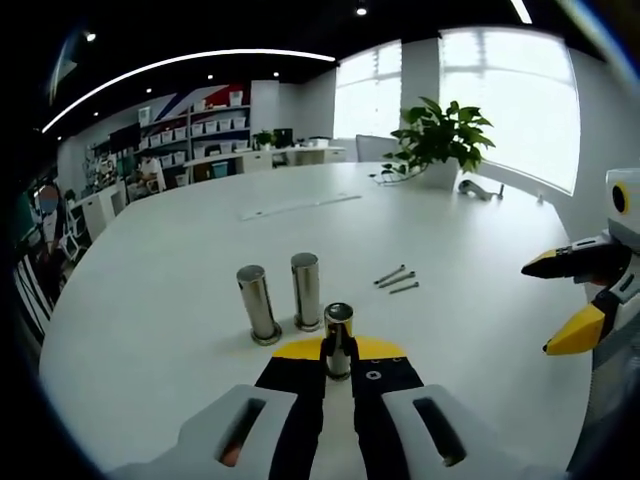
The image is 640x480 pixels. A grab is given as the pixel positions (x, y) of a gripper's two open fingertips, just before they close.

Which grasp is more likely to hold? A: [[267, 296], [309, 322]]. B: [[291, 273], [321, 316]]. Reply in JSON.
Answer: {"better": "B", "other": "slips"}

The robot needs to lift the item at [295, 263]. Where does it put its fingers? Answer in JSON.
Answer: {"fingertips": [[280, 294], [333, 291]]}

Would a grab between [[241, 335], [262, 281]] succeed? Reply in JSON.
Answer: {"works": true}

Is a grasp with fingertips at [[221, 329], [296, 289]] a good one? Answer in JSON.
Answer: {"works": false, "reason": "blocked"}

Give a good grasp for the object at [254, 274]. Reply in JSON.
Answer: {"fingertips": [[229, 324], [281, 286]]}

